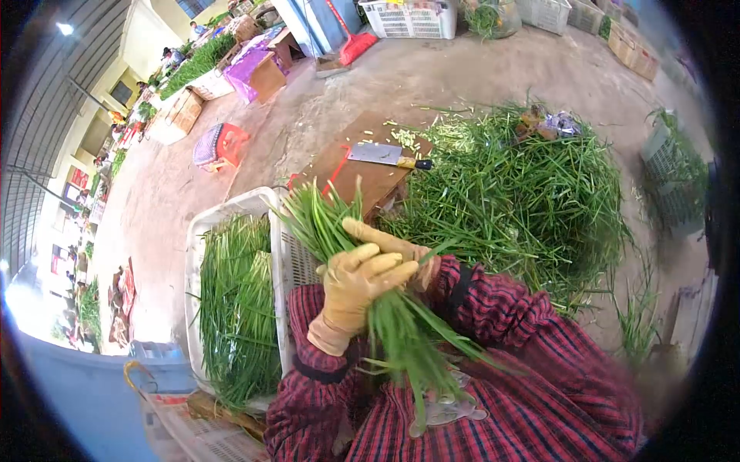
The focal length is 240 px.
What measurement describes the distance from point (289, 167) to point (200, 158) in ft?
1.919

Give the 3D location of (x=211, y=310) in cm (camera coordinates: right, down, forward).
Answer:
(-52.3, 31.8, 64.1)

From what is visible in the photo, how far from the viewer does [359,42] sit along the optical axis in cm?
132.7

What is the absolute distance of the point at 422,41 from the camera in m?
1.259

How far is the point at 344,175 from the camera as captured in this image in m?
0.714

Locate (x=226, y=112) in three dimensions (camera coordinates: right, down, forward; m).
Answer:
(-1.147, -0.878, 1.590)

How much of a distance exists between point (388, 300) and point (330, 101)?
126.9 cm

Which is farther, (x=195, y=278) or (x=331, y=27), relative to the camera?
(x=331, y=27)

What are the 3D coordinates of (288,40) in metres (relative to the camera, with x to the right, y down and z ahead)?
(-0.580, -1.363, 1.367)

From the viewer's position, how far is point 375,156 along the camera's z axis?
28.37 inches

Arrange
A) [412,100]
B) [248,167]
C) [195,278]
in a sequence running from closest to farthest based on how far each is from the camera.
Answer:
[195,278] → [412,100] → [248,167]

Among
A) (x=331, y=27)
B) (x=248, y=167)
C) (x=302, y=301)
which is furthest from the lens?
(x=331, y=27)

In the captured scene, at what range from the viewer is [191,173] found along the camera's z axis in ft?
4.779

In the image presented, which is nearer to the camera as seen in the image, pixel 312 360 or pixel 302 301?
pixel 312 360

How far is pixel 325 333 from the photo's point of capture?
12.14 inches

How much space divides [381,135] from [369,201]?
0.238 meters

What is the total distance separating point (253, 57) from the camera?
130.5 centimetres

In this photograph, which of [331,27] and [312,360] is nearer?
[312,360]

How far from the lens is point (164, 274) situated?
3.926ft

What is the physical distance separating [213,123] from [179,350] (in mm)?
1733

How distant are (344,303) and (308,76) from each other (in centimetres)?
159.2

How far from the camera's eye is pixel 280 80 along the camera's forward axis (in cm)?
139.0

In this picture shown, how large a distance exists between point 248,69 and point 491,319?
1764 millimetres
